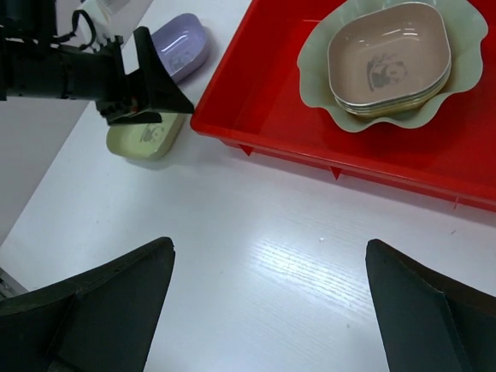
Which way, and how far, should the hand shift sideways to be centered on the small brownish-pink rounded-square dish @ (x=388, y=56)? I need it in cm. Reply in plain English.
The lateral shift required before the jaws line up with the small brownish-pink rounded-square dish @ (x=388, y=56) is 14.8cm to the right.

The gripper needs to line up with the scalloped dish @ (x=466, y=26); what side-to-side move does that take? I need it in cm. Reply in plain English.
The lateral offset of the scalloped dish @ (x=466, y=26) from the gripper fingertips is 22.2cm to the right.

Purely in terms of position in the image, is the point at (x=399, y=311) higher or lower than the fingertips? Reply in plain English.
The point at (x=399, y=311) is lower in the image.

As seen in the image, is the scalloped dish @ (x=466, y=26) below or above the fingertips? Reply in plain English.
In the image, the scalloped dish @ (x=466, y=26) is above the fingertips.

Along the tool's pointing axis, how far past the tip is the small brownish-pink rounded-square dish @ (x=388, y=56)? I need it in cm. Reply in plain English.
For the fingertips to be even with the small brownish-pink rounded-square dish @ (x=388, y=56), the arm must advance 35.9cm.

